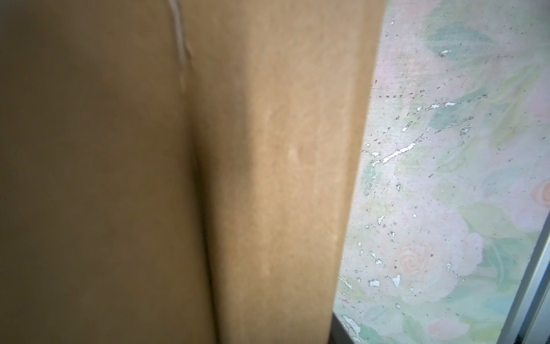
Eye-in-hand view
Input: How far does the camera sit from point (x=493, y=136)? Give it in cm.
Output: 17.9 centimeters.
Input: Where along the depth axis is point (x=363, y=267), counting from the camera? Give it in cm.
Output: 23.2 centimeters.
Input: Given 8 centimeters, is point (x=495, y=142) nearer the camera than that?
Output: No.
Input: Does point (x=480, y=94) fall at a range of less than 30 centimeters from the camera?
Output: Yes.
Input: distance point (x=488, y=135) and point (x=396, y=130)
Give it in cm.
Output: 7.9 centimeters.
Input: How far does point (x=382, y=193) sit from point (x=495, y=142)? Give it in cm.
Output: 10.3 centimeters.
